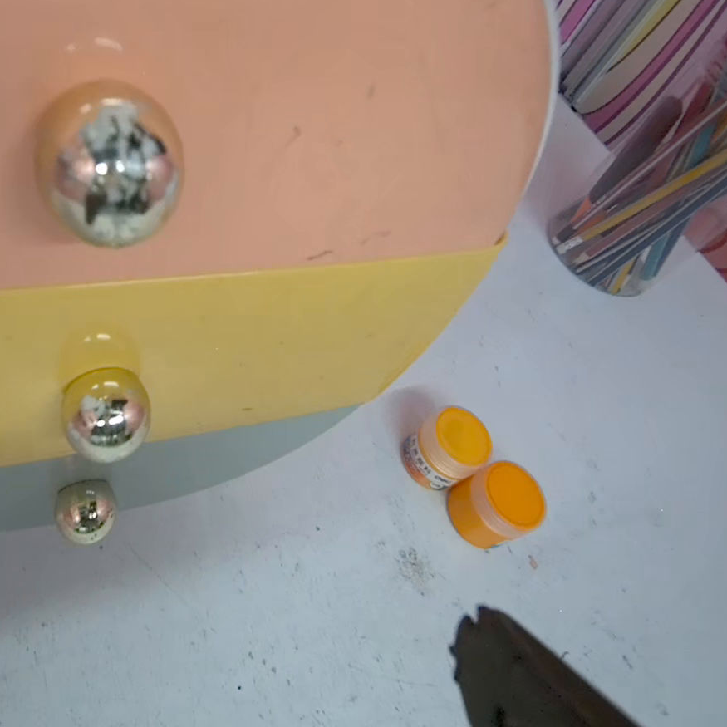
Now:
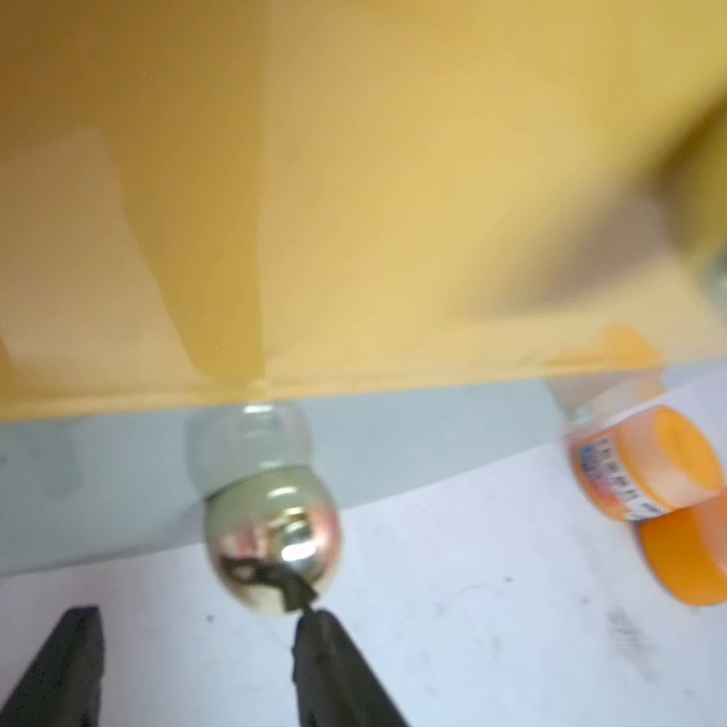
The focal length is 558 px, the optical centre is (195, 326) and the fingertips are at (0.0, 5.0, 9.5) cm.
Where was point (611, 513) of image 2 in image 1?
[423, 483]
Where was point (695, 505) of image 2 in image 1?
[471, 475]
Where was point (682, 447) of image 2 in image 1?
[454, 434]
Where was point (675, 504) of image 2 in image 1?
[455, 475]
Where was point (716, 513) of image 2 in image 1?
[481, 479]
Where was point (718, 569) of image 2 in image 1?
[481, 519]
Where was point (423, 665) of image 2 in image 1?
[238, 577]
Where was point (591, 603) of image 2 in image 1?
[386, 544]
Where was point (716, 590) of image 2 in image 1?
[484, 534]
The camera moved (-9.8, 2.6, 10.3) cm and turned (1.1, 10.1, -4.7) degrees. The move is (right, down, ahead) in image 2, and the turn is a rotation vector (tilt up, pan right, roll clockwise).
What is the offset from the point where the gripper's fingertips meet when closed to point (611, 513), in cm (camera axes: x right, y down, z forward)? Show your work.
Match in image 1: (423, 483)
Lens distortion: small
Without the rotation = (423, 483) rotated by (-1.1, -10.1, 4.7) degrees = (303, 500)
Disparity in x = 303 - 611 = -308 px
Pixels from centre = 303 - 195 = 108 px
Depth = (focal length * move right - pixels from centre * move ahead) / disparity = (558 * (-9.8) - 108 * 10.3) / (-308) = (-5468.4 - 1112.4) / (-308) = -6580.8 / (-308) = 21.4 cm
Right of the camera ~ 16.0 cm
Down from the camera ~ 6.7 cm
From the fingertips = (right, down, depth) - fingertips = (16.0, 6.7, 21.4) - (0.0, 5.0, 9.5) = (16.0, 1.7, 11.9) cm
If I closed now, would that point be between the fingertips? no
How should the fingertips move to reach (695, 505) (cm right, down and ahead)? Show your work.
Match in image 1: (471, 475)
Lens distortion: small
Without the rotation = (471, 475) rotated by (-1.1, -10.1, 4.7) degrees = (346, 493)
Disparity in x = 346 - 695 = -349 px
Pixels from centre = 346 - 195 = 151 px
Depth = (focal length * move right - pixels from centre * move ahead) / disparity = (558 * (-9.8) - 151 * 10.3) / (-349) = (-5468.4 - 1555.3) / (-349) = -7023.7 / (-349) = 20.1 cm
Right of the camera ~ 18.1 cm
Down from the camera ~ 6.1 cm
From the fingertips = (right, down, depth) - fingertips = (18.1, 6.1, 20.1) - (0.0, 5.0, 9.5) = (18.1, 1.1, 10.6) cm
If I closed now, would that point be between the fingertips? no
